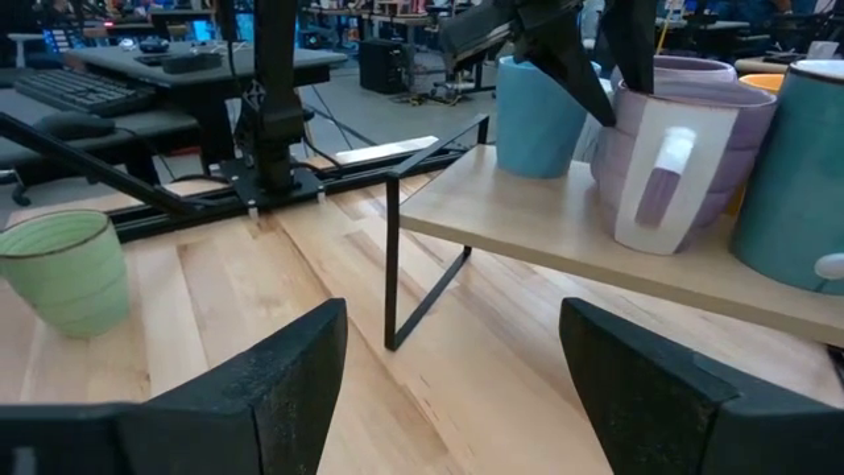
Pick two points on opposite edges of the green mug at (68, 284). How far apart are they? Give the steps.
Physical size ≈ 12.5 cm
Opposite edges: (46, 214), (85, 337)
Size in the image = √((85 − 46)² + (337 − 214)²) = 129 px
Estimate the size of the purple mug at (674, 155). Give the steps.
Physical size ≈ 12.8 cm
Opposite edges: (639, 250), (702, 82)
Size in the image = √((702 − 639)² + (250 − 82)²) = 179 px
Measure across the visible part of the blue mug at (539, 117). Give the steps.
Physical size ≈ 7.6 cm
Opposite edges: (497, 117), (584, 117)
Size in the image = 584 − 497 = 87 px
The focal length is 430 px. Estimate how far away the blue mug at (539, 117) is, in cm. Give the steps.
Depth = focal length × physical size ÷ size in the image = 430 × 7.6 ÷ 87 = 37.6 cm
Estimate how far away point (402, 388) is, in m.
0.37
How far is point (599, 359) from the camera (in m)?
0.09
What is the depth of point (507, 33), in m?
0.26
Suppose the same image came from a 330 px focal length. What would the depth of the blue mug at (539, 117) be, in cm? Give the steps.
Depth = focal length × physical size ÷ size in the image = 330 × 7.6 ÷ 87 = 28.8 cm
